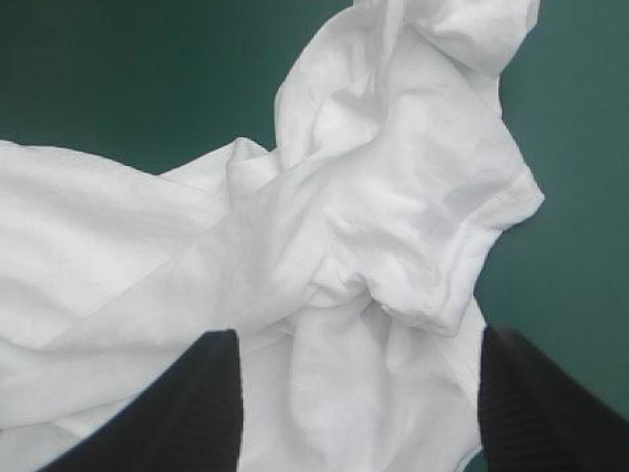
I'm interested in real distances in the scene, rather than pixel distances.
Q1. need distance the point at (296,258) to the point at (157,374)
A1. 10.2 centimeters

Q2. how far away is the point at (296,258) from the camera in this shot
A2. 32.2 centimeters

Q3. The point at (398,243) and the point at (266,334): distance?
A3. 9.3 centimeters

